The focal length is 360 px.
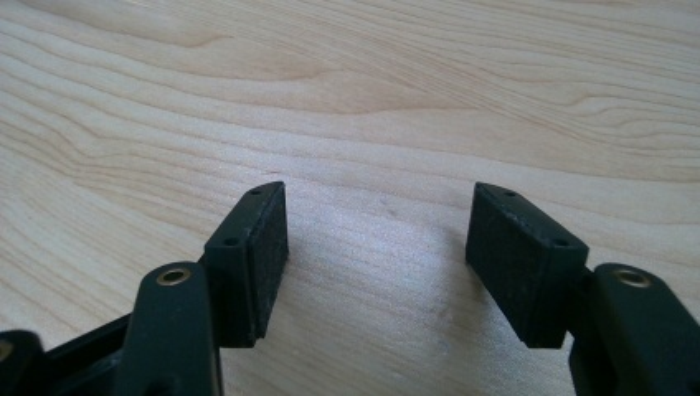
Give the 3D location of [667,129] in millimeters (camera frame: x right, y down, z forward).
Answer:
(120, -26, 135)

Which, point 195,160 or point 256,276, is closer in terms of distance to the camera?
point 256,276

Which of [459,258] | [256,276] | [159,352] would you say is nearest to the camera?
[159,352]

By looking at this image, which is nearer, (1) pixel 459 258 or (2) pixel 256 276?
(2) pixel 256 276

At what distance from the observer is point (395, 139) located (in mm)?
132

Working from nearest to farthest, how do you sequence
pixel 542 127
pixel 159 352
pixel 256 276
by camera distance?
pixel 159 352 → pixel 256 276 → pixel 542 127

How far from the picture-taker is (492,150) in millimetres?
130

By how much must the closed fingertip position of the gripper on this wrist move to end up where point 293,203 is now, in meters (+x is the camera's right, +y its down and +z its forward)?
(-0.028, -0.005, 0.007)

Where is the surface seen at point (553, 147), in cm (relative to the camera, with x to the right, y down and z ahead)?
(7.5, -1.8, 13.0)

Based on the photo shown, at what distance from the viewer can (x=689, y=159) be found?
0.128m

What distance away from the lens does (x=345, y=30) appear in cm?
16.1

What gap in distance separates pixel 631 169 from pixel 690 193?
0.063 feet

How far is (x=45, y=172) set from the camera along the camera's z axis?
0.408ft

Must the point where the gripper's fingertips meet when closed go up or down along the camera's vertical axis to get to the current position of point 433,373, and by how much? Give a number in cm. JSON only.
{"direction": "down", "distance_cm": 4.0}

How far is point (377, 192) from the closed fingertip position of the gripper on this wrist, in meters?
0.012

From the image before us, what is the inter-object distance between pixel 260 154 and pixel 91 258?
0.201ft

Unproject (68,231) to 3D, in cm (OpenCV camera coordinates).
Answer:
(-9.0, 1.1, 11.4)

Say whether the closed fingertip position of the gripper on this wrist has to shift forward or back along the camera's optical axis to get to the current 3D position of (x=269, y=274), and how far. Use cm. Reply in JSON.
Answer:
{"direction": "back", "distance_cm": 3.4}

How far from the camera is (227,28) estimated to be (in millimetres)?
161

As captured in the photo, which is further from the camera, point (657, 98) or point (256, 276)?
point (657, 98)

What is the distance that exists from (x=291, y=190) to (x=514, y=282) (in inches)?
2.91

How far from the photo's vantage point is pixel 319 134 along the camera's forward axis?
133 mm

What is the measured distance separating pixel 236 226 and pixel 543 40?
159mm

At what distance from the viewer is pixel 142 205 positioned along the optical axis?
0.118 metres

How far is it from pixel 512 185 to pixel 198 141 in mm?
113

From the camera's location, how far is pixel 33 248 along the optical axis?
0.111m

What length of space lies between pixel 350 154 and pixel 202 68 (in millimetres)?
76
